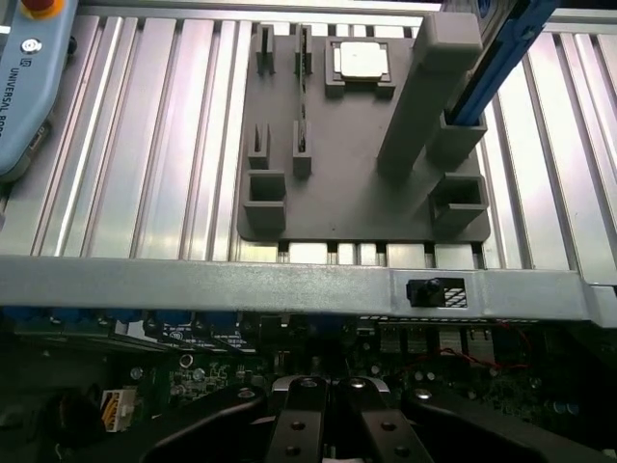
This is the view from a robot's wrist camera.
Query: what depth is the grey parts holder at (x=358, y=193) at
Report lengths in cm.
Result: Approximately 32.2 cm.
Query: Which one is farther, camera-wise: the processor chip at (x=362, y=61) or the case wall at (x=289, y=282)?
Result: The processor chip.
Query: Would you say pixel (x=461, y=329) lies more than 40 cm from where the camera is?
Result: No.
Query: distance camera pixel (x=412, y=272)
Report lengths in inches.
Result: Approximately 5.0 in.
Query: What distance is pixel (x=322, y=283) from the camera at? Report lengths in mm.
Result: Approximately 125 mm.
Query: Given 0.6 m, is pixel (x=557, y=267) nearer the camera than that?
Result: Yes.
